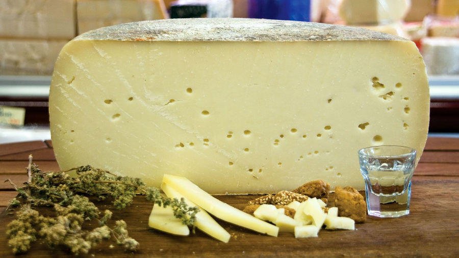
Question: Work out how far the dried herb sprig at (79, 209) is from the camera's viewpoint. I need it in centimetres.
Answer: ~65.9 cm

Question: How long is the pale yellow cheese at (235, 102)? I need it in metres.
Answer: ~0.319 m

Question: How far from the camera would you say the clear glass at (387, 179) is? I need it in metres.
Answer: ~0.709 m

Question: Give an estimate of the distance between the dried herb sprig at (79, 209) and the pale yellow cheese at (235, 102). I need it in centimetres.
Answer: ~17.3 cm

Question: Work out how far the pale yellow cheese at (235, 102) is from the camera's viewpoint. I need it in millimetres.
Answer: ~760 mm

